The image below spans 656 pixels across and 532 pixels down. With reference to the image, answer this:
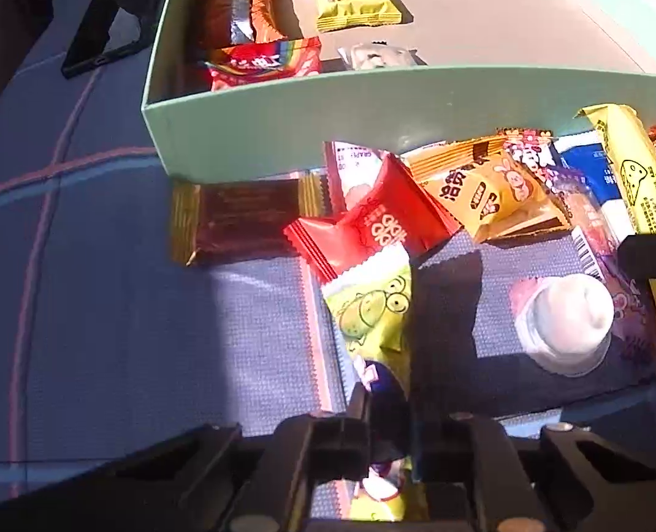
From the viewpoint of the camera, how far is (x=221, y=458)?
80 millimetres

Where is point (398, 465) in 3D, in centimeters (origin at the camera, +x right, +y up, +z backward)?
(2.0, -6.0, -12.7)

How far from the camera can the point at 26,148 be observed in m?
0.260

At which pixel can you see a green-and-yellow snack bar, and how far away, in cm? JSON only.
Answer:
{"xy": [375, 315], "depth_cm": 14.9}

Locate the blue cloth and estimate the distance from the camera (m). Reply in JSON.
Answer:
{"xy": [75, 291], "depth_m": 0.202}

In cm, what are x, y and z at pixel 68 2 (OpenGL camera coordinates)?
(-31.3, 30.6, -40.3)

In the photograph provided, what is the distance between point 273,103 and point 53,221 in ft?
0.471

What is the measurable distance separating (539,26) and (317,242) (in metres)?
0.306

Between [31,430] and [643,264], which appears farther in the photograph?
[31,430]

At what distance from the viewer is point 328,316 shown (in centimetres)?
19.2

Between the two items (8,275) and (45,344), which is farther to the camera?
(8,275)

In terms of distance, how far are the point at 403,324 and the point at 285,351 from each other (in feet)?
0.193

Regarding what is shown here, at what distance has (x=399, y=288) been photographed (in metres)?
0.151

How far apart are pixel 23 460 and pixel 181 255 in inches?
4.86

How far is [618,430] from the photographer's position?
0.520 ft

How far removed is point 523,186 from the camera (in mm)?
192

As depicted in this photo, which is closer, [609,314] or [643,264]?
[643,264]

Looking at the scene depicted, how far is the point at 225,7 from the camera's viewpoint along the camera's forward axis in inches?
11.44

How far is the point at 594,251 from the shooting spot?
0.194 m
